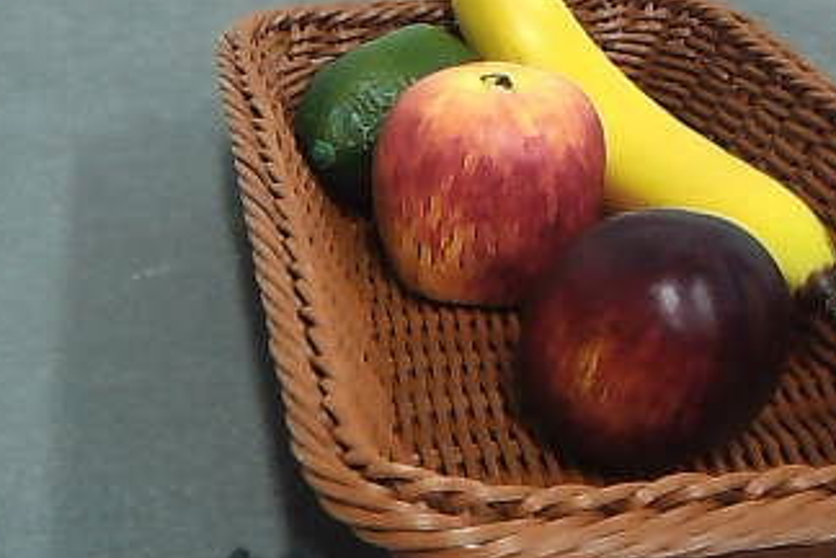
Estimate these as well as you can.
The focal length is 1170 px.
To carry something from the green fruit seen at (x=359, y=86) over to the red-orange apple-like fruit seen at (x=491, y=156), which direction in the camera image does the arm travel, left or right?
=> right
Would a person facing the camera see the green fruit seen at (x=359, y=86) to the right of the yellow banana seen at (x=514, y=14)?
=> yes
If you spun the picture half a turn, which of the yellow banana seen at (x=514, y=14) or the red-orange apple-like fruit seen at (x=491, y=156) would sit higher in the frame?
=> the red-orange apple-like fruit
